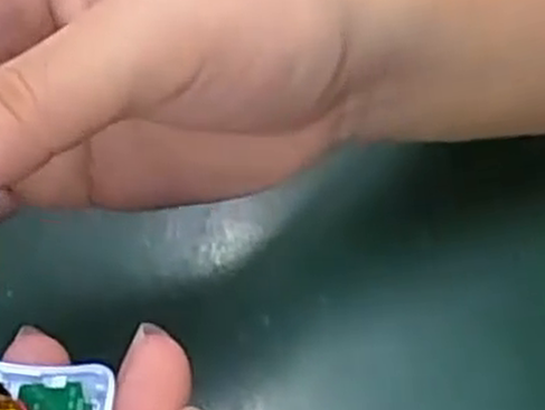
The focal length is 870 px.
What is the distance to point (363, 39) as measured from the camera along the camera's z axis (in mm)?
216

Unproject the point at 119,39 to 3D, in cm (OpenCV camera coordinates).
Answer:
(-3.1, -3.3, 17.3)

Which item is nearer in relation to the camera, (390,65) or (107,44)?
(107,44)

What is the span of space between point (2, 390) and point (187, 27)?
0.080 meters

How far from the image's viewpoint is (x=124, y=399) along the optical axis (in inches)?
6.24

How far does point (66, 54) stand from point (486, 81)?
136 millimetres

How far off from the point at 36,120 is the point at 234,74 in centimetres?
4.4

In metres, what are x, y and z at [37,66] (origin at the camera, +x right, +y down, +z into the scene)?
(-0.048, -0.028, 0.173)

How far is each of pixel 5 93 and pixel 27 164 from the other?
0.59 inches

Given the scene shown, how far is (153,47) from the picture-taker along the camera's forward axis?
17.4 centimetres

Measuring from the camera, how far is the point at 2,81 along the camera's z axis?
17.2 cm

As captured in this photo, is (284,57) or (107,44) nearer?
(107,44)

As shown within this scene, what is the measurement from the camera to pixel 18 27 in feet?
0.647

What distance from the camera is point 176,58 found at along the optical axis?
177 mm

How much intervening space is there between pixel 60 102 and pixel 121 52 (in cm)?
1.6

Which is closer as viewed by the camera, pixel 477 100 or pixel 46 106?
pixel 46 106

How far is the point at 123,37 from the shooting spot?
0.566 ft

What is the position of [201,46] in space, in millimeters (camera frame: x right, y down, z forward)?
(-14, -33, 179)

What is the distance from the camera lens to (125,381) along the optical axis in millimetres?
160

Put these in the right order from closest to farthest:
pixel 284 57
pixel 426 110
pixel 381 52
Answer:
1. pixel 284 57
2. pixel 381 52
3. pixel 426 110

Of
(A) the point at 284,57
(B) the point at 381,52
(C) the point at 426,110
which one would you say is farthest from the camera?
(C) the point at 426,110

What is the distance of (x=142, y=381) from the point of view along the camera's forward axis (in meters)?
0.160
